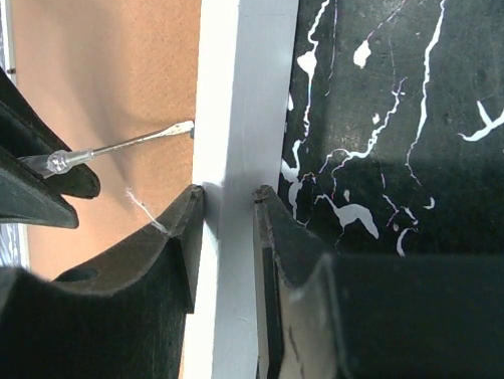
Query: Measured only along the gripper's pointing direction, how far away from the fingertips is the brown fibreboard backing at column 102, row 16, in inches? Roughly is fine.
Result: approx. 4 inches
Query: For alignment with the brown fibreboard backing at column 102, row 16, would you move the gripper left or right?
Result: left
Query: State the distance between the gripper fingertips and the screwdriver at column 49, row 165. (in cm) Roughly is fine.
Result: approx. 9 centimetres
